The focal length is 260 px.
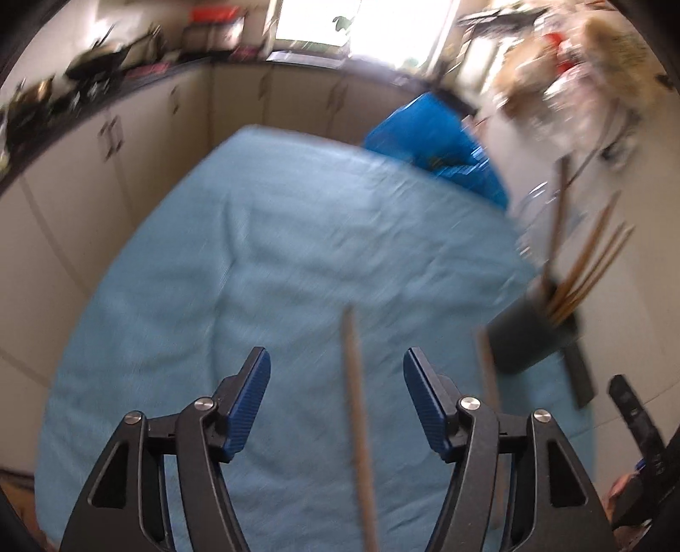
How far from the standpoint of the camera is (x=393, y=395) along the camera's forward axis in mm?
209

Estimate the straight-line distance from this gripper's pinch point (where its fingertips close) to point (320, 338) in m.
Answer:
0.097

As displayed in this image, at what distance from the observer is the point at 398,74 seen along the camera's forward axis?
3.588 feet

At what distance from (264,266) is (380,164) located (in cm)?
32.5

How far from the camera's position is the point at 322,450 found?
16.9cm

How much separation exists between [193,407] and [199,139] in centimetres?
160.5

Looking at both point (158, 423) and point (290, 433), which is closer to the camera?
point (158, 423)

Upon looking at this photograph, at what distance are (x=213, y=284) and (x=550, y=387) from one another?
43.3cm

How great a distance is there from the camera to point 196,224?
0.266 m

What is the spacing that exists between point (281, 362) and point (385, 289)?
134mm

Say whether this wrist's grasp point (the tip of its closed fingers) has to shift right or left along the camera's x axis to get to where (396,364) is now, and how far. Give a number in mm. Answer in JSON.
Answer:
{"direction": "right", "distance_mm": 54}

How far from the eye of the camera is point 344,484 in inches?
6.13

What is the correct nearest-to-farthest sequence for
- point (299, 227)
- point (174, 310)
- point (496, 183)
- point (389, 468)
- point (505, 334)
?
point (389, 468) → point (174, 310) → point (505, 334) → point (299, 227) → point (496, 183)

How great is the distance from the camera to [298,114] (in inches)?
46.25

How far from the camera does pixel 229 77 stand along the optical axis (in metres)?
0.982

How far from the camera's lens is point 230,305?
0.221 metres

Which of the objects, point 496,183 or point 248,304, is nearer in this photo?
point 248,304

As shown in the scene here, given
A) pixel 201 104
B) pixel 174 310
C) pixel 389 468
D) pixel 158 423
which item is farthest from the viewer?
pixel 201 104

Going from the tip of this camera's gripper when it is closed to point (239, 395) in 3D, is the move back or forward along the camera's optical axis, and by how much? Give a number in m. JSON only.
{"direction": "back", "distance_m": 0.046}

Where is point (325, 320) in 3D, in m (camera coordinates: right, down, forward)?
(-0.011, 0.033, 0.237)

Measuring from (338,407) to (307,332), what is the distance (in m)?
0.071

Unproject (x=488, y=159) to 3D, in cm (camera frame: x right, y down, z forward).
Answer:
(39.1, -32.2, 53.7)

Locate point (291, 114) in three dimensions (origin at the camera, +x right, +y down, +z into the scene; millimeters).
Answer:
(-249, -914, 1172)

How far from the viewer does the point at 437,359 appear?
0.240 metres

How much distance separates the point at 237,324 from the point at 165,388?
0.086m

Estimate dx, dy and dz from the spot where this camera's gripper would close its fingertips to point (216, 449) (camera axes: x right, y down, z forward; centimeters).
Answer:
(-3.7, 1.6, -6.8)

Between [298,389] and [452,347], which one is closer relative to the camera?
[298,389]
